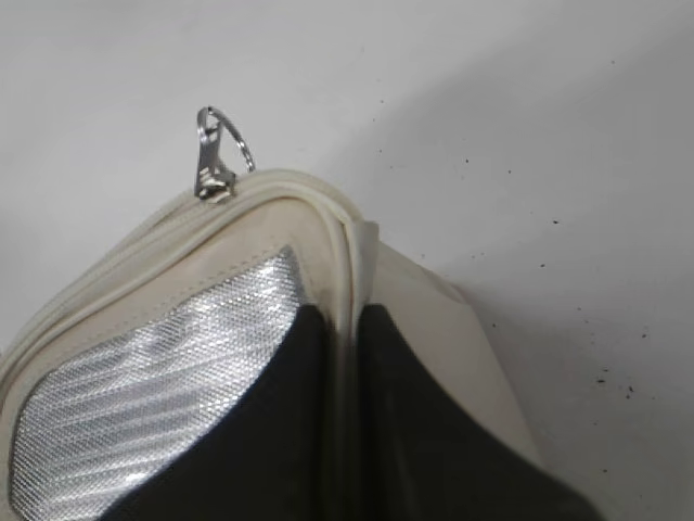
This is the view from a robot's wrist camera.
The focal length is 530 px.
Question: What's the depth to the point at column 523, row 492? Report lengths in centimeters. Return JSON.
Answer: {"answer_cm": 5.8}

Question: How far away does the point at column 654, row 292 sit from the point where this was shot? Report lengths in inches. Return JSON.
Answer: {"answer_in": 8.2}

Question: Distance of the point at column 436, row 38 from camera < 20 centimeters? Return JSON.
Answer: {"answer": false}

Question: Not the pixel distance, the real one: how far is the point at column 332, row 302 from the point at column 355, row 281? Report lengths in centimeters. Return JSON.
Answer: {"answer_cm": 0.7}

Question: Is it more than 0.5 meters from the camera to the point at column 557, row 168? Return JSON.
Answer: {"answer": false}

